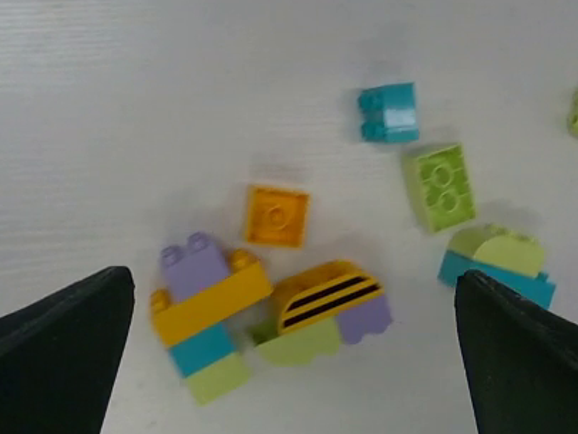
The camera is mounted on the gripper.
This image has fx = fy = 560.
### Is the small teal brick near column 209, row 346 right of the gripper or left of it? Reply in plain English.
Horizontally, the small teal brick near column 209, row 346 is offset from the gripper to the left.

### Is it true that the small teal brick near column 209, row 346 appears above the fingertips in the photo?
No.

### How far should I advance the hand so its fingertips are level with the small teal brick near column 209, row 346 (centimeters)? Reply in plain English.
Along the tool axis, the small teal brick near column 209, row 346 sits beyond the tool tip by 5.1 cm.

